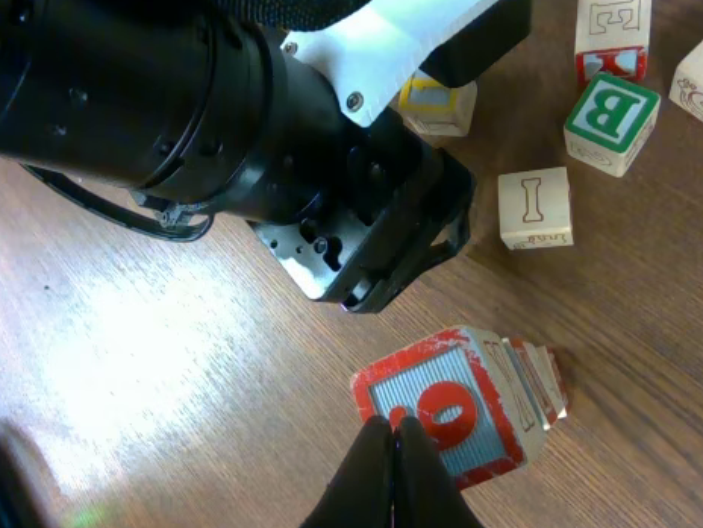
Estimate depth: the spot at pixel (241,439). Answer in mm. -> Its depth is about 297mm.
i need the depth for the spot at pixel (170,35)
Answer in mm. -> Roughly 115mm.
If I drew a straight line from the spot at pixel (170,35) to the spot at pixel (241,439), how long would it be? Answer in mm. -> My estimate is 240mm.
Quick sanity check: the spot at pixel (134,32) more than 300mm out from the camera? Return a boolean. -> false
